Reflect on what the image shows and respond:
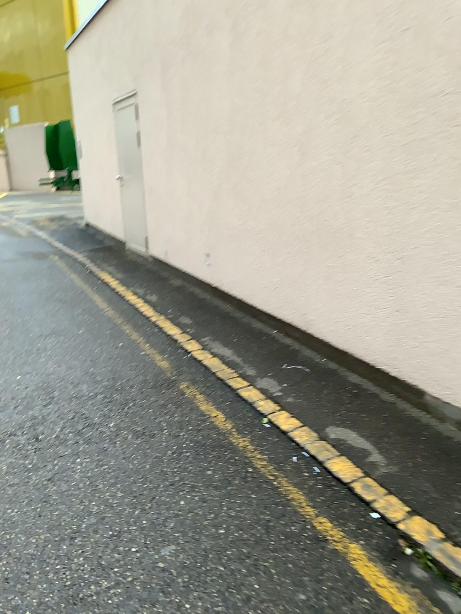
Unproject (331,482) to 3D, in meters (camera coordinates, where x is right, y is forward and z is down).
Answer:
(0.46, 2.29, 0.82)

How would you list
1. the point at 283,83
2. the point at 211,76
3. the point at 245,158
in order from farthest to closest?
the point at 211,76 > the point at 245,158 > the point at 283,83

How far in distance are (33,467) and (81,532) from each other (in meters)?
0.55

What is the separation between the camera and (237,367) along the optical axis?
350 cm

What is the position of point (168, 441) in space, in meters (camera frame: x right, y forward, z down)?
(-0.32, 2.64, 0.73)

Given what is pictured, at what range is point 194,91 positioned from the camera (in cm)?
490

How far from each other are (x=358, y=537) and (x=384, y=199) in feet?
5.75

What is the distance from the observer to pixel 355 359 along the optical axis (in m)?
3.29

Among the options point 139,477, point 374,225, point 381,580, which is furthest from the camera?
point 374,225

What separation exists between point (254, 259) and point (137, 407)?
1.76 meters

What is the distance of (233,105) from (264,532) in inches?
133

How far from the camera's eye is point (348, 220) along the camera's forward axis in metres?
3.14

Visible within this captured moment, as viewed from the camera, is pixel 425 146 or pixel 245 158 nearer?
pixel 425 146

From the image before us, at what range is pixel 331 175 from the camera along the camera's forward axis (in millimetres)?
3219

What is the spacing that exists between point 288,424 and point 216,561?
3.37ft

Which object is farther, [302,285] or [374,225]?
[302,285]

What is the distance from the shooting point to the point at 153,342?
4035 mm

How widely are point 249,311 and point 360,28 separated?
2.42m

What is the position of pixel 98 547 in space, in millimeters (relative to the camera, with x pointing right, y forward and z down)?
(-491, 1911, 925)

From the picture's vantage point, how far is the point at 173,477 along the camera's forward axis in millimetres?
2336

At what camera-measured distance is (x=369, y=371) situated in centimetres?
319

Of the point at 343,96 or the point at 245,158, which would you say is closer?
the point at 343,96

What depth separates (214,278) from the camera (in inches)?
196
